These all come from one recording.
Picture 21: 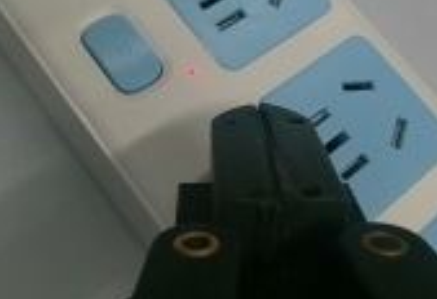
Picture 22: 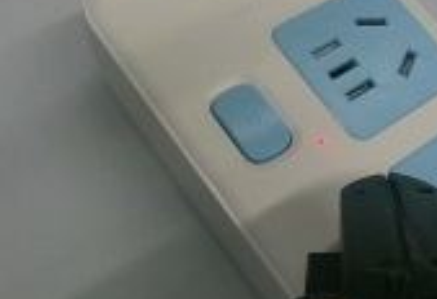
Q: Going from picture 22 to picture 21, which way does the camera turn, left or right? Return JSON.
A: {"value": "right"}
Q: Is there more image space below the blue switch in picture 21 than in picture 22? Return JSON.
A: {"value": "yes"}
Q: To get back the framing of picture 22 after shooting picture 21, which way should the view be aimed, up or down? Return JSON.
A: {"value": "up"}
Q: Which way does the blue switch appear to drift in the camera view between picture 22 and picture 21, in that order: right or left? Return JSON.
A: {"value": "left"}
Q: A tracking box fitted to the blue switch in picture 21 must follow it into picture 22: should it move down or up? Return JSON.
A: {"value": "down"}
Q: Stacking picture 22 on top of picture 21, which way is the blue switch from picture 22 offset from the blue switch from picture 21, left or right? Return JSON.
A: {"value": "right"}
